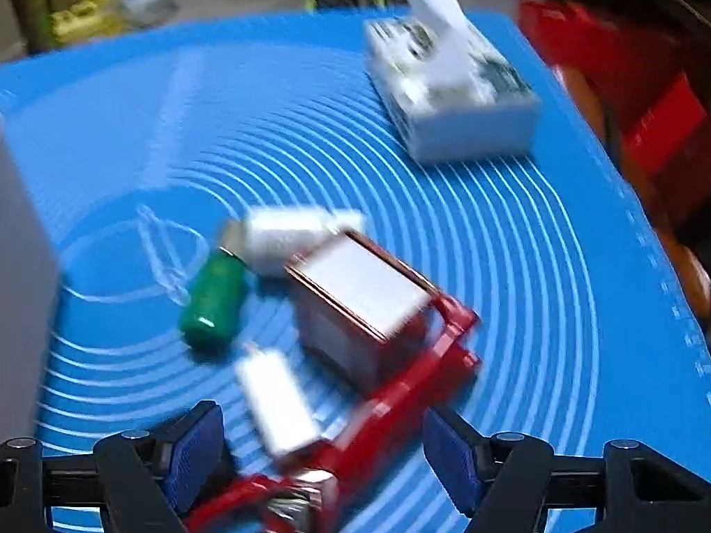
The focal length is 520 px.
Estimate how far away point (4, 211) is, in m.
0.22
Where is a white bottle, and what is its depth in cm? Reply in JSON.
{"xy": [286, 233], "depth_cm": 26.8}
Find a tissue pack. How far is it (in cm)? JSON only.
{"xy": [446, 90], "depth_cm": 31.1}
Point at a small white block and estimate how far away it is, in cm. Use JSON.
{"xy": [275, 400], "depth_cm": 21.3}
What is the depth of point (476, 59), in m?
0.33
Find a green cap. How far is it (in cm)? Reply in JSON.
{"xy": [213, 303], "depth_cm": 26.2}
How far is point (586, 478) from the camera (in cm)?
8.3
